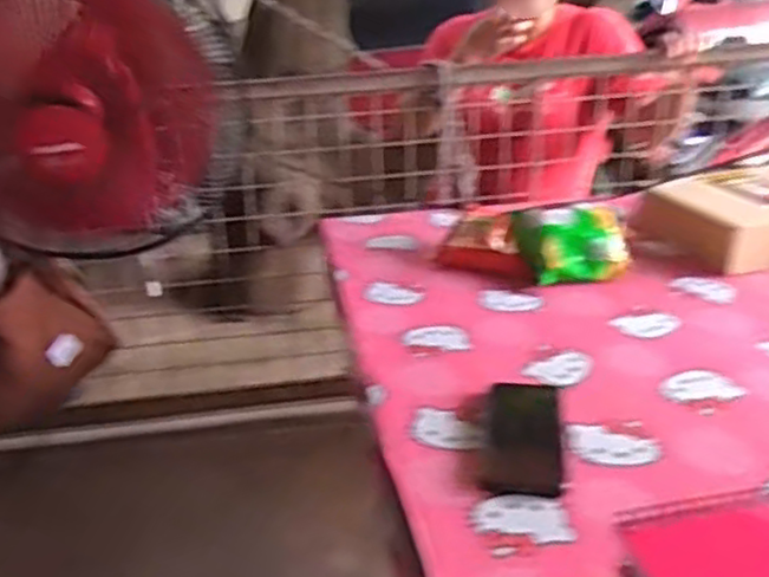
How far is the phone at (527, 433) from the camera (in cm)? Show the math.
Edge pixels: (522, 383), (522, 494)
Actual size across the line of sight ≈ 10.7 cm
Size in pixels = 494 - 383 = 111 px
Focal length ≈ 820 px
Distance from the camera = focal length × actual size / size in pixels = 820 × 10.7 / 111 = 79.0 cm
